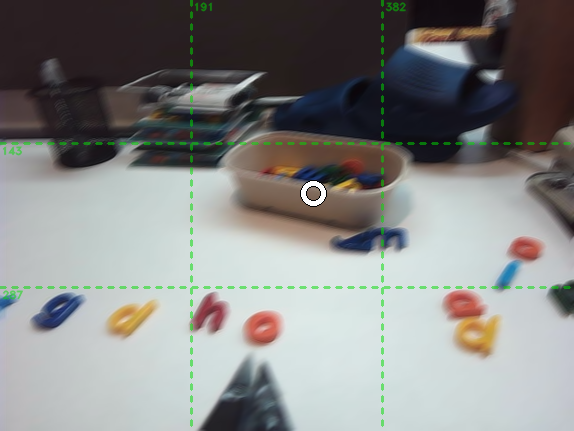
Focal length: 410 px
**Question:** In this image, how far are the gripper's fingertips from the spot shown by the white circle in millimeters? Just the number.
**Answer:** 283

